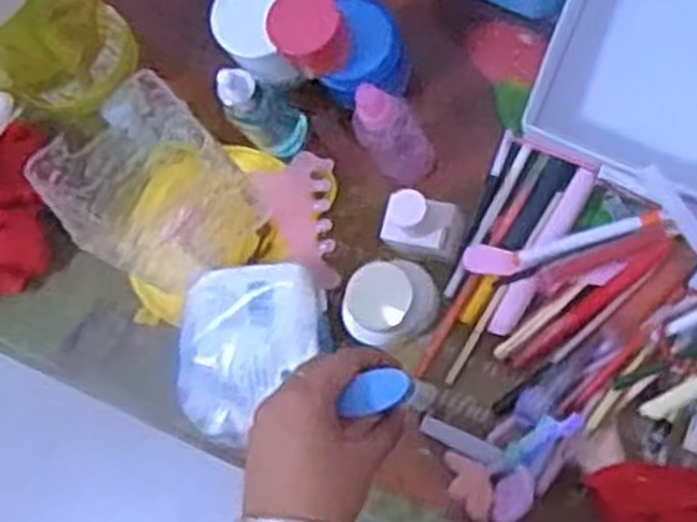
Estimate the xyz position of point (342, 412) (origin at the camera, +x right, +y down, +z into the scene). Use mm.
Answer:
(0, 84, 572)

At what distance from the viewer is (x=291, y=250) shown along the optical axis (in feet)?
2.291

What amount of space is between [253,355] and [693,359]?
0.289m

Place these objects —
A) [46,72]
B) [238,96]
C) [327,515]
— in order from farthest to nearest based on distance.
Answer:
[46,72] → [238,96] → [327,515]

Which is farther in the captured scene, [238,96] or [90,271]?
[90,271]

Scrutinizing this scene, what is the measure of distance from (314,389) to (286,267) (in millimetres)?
134

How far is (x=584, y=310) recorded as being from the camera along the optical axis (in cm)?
63.7

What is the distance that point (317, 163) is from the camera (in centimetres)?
71.1

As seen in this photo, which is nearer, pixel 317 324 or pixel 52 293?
pixel 317 324

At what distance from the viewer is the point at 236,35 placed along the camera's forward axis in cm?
68.7

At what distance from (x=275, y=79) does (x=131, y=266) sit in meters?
0.159

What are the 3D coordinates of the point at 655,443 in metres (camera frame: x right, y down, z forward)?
(0.195, 0.118, 0.610)

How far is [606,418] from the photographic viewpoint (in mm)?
630

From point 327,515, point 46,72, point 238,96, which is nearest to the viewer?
point 327,515

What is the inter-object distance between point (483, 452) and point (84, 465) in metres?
1.029

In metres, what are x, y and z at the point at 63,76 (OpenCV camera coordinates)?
(-0.191, -0.129, 0.713)

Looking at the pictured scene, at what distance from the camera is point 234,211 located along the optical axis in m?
0.660

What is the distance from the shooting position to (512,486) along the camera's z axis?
62.7cm

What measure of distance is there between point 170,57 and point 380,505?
37.6cm

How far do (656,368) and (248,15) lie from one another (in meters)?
0.368

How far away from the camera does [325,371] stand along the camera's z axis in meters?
0.565

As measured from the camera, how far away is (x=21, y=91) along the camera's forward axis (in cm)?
69.6
